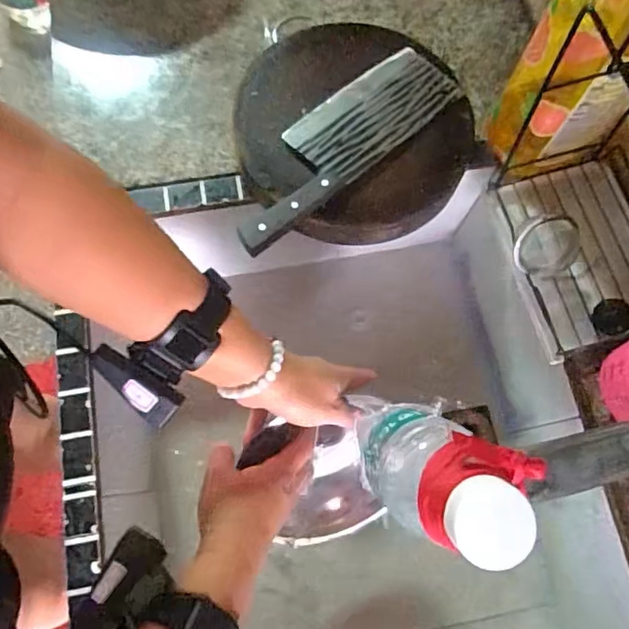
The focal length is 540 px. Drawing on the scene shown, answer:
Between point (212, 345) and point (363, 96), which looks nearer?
point (212, 345)

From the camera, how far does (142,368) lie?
380 mm

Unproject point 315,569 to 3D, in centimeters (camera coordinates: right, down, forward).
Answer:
(0.1, 31.6, 67.2)

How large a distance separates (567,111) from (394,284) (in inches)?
12.78

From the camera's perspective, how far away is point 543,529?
2.179 feet

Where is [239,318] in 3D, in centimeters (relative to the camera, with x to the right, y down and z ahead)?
(-5.5, 0.3, 39.5)

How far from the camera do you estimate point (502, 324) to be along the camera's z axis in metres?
0.697

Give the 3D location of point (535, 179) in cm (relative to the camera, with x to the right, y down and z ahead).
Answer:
(23.8, -14.5, 58.4)

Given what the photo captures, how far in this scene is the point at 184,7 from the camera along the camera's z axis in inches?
26.65

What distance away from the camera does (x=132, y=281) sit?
1.125 ft

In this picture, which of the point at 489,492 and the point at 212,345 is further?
the point at 212,345

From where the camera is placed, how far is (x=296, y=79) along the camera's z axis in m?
0.596

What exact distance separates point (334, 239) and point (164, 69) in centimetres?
29.5

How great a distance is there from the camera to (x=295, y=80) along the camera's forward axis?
1.956 feet

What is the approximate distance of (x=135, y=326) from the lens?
362 millimetres

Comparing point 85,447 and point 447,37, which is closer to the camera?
point 85,447

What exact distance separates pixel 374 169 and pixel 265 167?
0.112m

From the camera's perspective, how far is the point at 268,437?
1.536 feet

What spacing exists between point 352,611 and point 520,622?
7.97 inches

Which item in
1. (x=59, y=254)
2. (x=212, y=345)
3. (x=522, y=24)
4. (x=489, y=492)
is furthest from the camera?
(x=522, y=24)

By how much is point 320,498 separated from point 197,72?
1.650 feet

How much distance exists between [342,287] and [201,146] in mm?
276

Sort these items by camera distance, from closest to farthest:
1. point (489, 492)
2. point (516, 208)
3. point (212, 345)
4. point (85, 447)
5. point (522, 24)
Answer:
point (489, 492) < point (212, 345) < point (85, 447) < point (516, 208) < point (522, 24)
